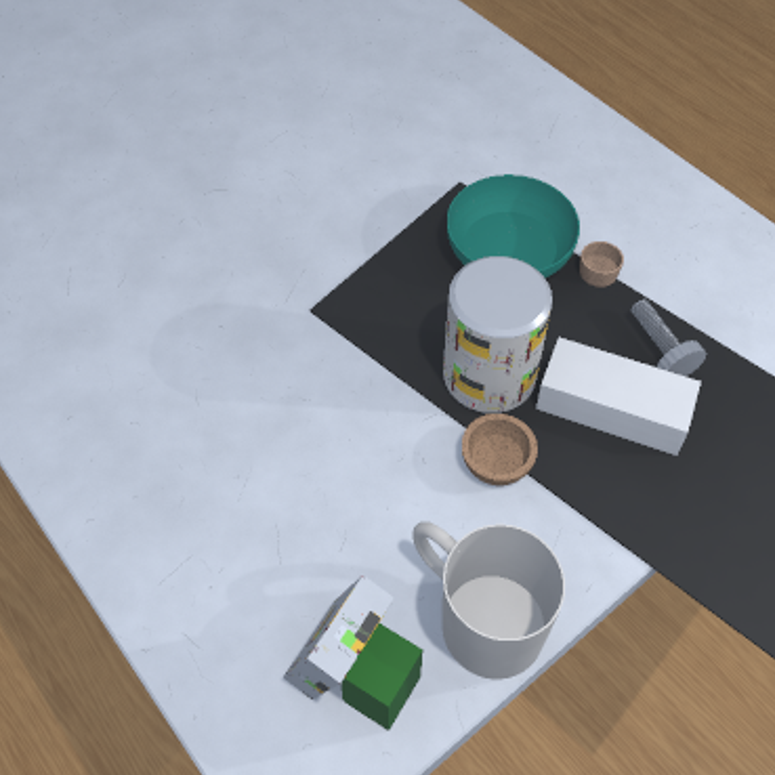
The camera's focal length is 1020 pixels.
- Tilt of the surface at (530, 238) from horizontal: 0 degrees
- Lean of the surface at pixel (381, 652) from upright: 90 degrees
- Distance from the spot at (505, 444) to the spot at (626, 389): 0.101 m
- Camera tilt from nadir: 32 degrees
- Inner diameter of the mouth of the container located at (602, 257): 0.033 m
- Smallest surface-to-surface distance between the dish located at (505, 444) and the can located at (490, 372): 0.009 m
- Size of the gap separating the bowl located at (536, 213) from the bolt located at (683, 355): 0.066 m
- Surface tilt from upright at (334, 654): 72 degrees
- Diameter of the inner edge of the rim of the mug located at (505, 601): 0.073 m
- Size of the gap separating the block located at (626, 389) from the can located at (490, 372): 0.007 m
